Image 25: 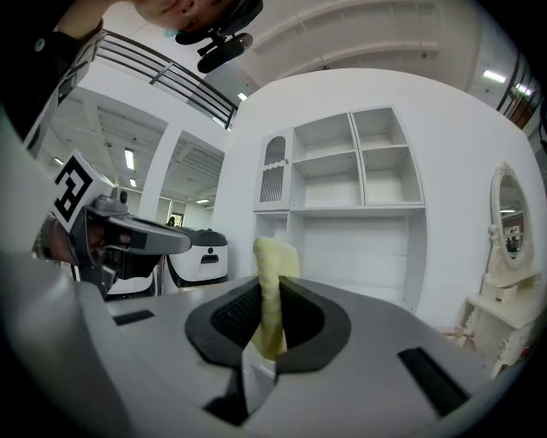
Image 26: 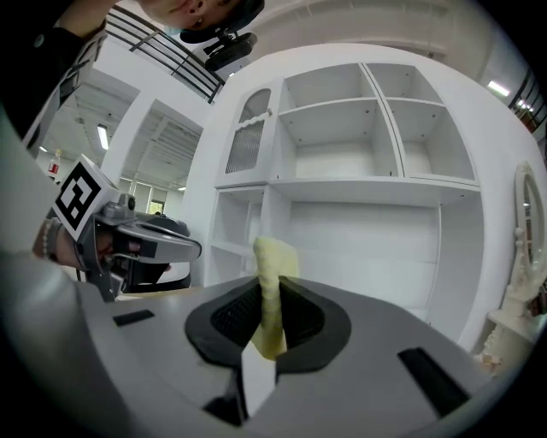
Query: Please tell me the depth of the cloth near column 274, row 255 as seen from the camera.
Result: about 10 centimeters
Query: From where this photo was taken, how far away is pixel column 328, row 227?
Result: about 56 centimeters
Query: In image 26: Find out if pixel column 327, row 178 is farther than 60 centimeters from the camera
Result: no
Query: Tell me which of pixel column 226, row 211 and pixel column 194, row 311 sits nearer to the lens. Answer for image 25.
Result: pixel column 194, row 311
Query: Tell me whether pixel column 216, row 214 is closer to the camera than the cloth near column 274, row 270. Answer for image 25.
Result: no
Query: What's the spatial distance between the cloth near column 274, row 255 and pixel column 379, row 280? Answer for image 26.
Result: about 59 centimeters
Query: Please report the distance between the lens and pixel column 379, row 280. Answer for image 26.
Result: about 41 centimeters
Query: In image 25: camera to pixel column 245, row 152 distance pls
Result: about 161 centimeters
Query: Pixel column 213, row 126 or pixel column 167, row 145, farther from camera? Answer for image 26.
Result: pixel column 167, row 145
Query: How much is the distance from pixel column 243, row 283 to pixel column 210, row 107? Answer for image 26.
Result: about 243 centimeters
